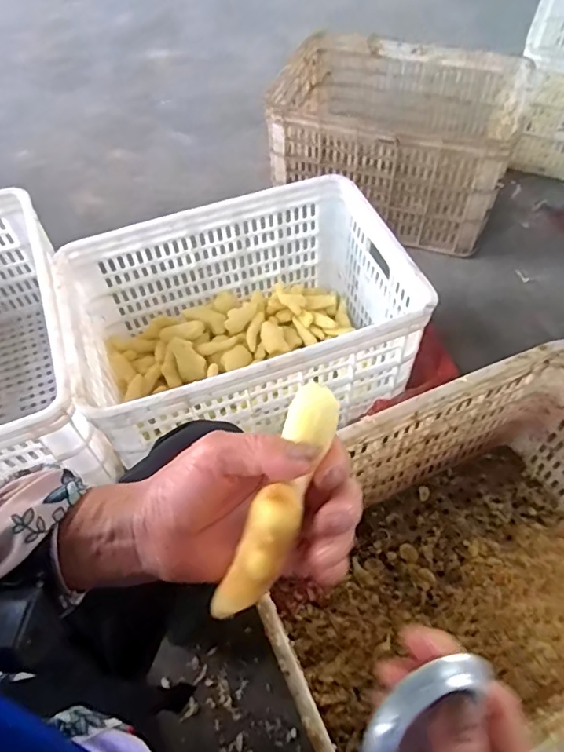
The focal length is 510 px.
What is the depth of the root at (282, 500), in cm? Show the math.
Edge pixels: (321, 384), (225, 619)
Actual size ≈ 12.9 cm
Apparent size = √((321 - 225)² + (619 - 384)²) = 254 px
Distance = focal length × actual size / apparent size = 510 × 12.9 / 254 = 25.9 cm
